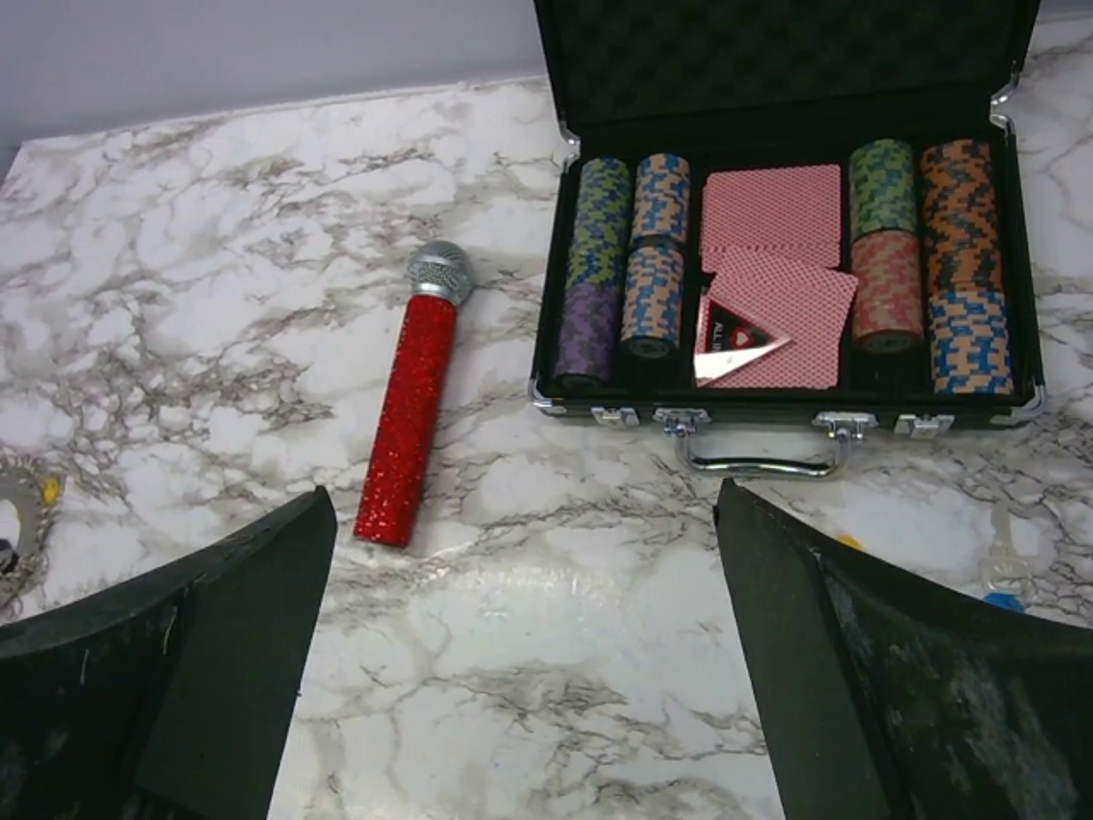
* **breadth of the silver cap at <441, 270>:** 5.0 cm
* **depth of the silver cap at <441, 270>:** 49.6 cm
